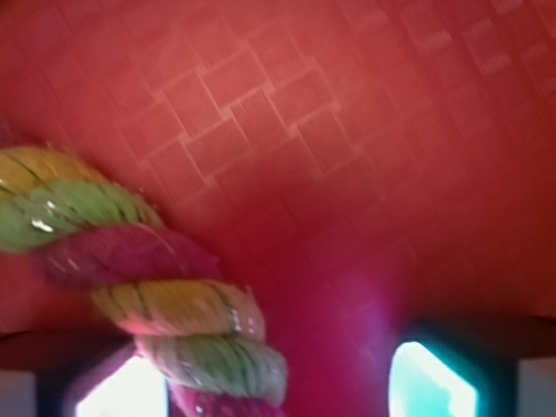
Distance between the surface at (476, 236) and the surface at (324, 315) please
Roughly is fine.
0.03 m
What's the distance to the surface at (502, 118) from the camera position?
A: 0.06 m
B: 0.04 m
A
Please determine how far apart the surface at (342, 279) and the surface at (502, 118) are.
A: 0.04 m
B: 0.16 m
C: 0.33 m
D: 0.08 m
A
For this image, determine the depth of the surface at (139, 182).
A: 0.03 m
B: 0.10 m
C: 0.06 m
C
